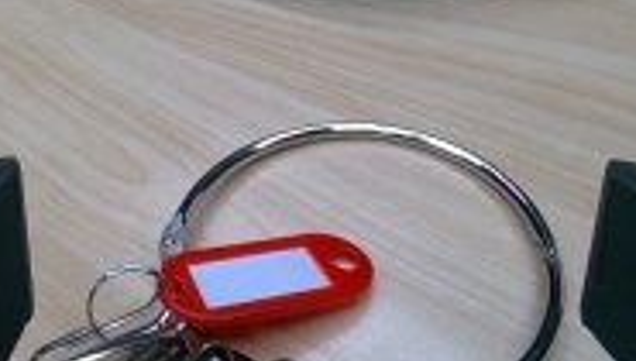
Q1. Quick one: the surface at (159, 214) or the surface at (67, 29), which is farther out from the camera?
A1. For the surface at (67, 29) versus the surface at (159, 214), the deeper object is the surface at (67, 29).

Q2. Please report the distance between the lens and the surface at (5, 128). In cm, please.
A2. By my estimate, the surface at (5, 128) is 20.1 centimeters from the camera.

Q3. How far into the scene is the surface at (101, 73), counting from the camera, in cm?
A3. Relative to the camera, the surface at (101, 73) sits at a depth of 21.7 centimeters.

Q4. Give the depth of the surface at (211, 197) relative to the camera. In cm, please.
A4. Relative to the camera, the surface at (211, 197) sits at a depth of 18.3 centimeters.

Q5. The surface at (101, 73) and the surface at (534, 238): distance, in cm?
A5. Between the surface at (101, 73) and the surface at (534, 238), the distance is 12.9 centimeters.

